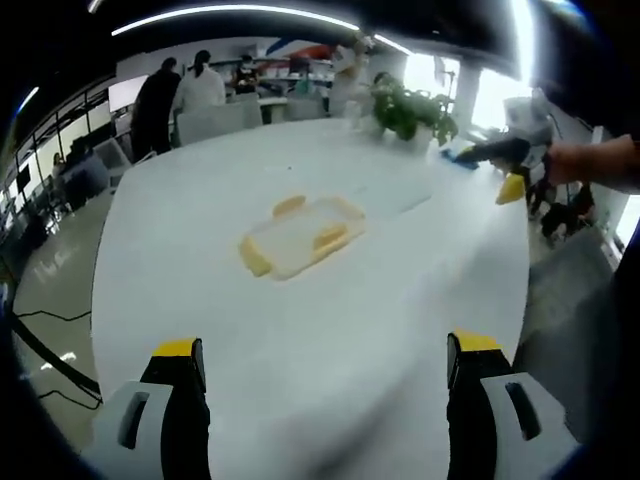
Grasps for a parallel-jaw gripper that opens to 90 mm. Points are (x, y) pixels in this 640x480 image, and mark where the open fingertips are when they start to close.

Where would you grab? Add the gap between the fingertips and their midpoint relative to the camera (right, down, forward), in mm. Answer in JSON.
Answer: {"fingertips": [[302, 257], [353, 235]], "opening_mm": 88, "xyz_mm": [5, 8, 296]}

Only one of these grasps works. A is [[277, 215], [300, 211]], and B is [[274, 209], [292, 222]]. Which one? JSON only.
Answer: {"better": "B", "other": "too_narrow"}

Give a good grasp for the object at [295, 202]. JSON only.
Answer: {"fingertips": [[264, 220], [315, 209]]}

